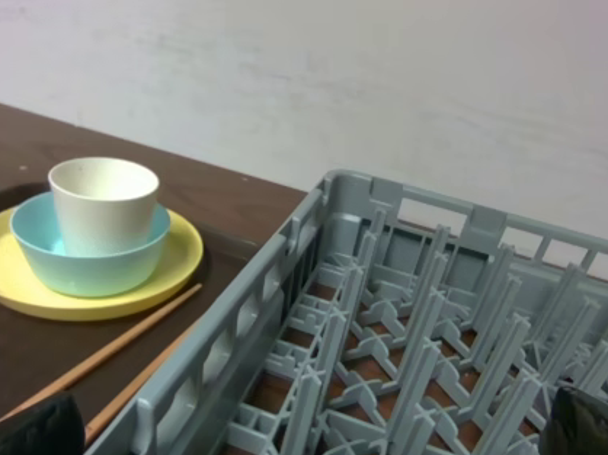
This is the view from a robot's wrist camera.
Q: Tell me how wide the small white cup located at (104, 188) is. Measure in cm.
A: 6.7 centimetres wide.
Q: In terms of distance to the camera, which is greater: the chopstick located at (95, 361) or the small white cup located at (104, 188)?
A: Probably the small white cup.
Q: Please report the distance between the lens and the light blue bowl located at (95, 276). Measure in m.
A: It's 0.348 metres away.
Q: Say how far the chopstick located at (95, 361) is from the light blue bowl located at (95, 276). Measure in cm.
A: Approximately 6.8 centimetres.
